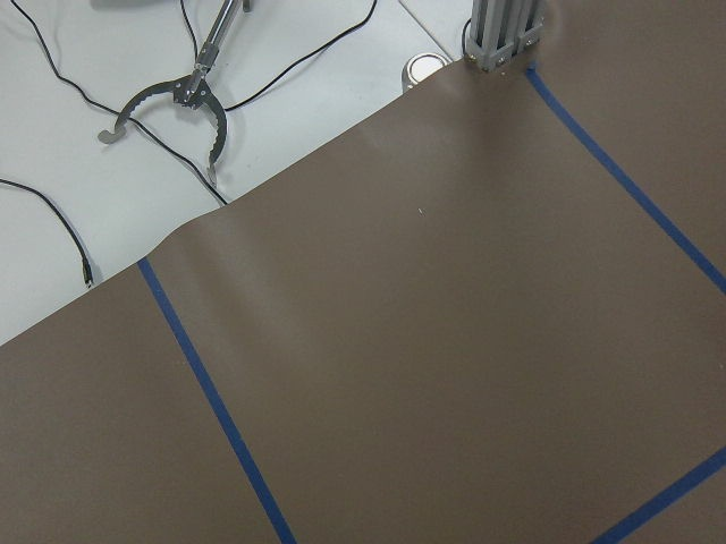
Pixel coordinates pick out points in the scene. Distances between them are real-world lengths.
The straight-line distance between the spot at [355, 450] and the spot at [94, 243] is 16.1 in.
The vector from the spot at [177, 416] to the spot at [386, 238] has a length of 9.2 in.
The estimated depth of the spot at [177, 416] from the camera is 17.4 in.
